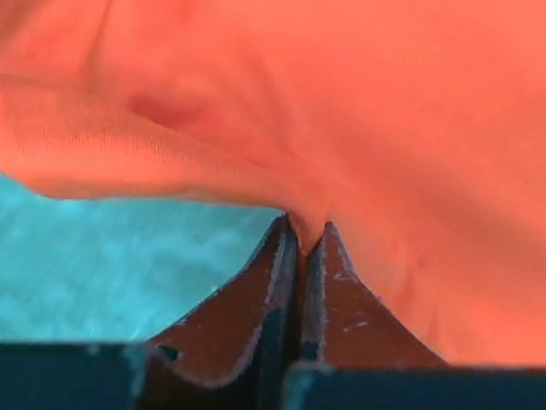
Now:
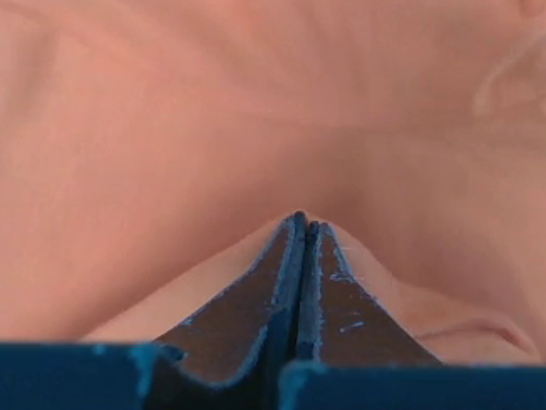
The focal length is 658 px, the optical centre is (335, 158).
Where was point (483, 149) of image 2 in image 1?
out of view
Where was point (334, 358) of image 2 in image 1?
on the gripper
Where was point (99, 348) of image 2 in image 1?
on the gripper
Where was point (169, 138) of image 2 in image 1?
out of view
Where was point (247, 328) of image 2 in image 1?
on the gripper
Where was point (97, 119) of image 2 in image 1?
out of view
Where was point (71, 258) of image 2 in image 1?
out of view
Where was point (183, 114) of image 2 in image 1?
out of view
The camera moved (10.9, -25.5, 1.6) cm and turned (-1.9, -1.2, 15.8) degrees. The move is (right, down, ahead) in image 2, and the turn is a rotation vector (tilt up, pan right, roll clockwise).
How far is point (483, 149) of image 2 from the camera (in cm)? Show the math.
Same point in image 1: out of view, so can't triangulate
Depth by eye ≈ 21.8 cm
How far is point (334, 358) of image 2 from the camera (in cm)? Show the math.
Same point in image 1: it moves with the camera, so can't triangulate
Depth by eye ≈ 7.4 cm
